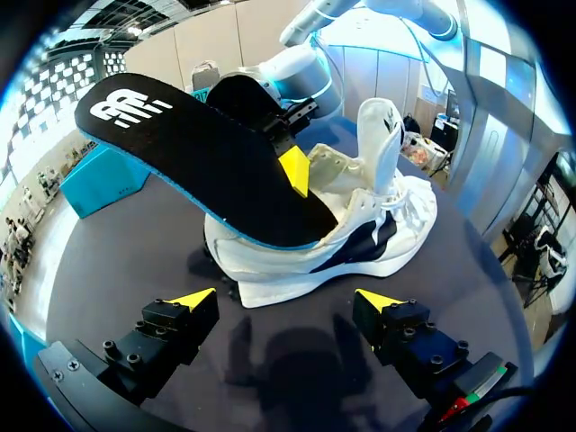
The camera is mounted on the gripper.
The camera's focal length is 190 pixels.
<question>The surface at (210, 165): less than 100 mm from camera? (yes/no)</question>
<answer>Yes</answer>
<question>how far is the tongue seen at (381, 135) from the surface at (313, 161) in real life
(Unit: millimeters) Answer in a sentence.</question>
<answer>In the real scene, the surface at (313, 161) and the tongue seen at (381, 135) are separated by 66 mm, point to point.</answer>
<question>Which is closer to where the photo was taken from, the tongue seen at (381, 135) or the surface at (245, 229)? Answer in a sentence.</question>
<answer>Of the tongue seen at (381, 135) and the surface at (245, 229), nearest the camera position is the surface at (245, 229).</answer>
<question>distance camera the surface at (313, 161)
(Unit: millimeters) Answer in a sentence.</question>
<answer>The surface at (313, 161) is at a depth of 165 mm.</answer>
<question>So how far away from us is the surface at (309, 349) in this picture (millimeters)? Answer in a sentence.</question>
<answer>Measured from the camera, the surface at (309, 349) is 149 mm away.</answer>
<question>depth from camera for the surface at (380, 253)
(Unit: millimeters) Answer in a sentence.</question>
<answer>The surface at (380, 253) lies at roughly 170 mm from the camera.</answer>
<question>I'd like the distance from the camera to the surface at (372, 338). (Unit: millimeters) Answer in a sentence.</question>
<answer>The image puts the surface at (372, 338) at a depth of 76 mm.</answer>
